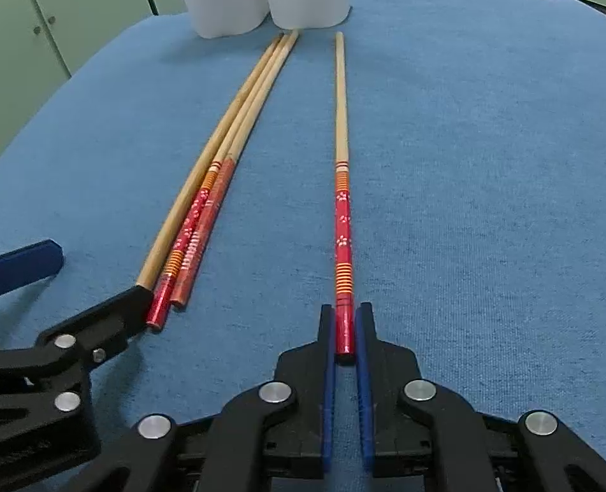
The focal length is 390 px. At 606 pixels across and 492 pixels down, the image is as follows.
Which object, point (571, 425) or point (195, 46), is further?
point (195, 46)

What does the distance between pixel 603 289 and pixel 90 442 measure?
0.168 metres

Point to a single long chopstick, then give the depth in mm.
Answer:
[341,164], 169 mm

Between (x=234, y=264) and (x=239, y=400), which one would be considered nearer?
(x=239, y=400)

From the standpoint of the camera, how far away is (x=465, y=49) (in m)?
0.222

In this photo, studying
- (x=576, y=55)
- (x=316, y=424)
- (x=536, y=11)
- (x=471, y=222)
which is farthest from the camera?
(x=536, y=11)

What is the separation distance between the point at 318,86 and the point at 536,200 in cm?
14.2

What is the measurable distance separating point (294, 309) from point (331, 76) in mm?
156

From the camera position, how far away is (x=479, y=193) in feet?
0.485

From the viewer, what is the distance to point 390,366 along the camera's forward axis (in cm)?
8.9

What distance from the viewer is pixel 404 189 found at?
15.7 centimetres

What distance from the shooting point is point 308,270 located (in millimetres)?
143

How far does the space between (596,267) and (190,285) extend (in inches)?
6.12

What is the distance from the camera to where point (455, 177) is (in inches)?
6.13

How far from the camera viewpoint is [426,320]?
4.80 inches

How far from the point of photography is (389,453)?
6.6 centimetres

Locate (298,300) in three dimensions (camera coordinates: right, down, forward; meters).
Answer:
(-0.002, 0.019, 0.137)

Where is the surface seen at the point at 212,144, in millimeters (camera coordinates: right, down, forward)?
(-48, -52, 195)
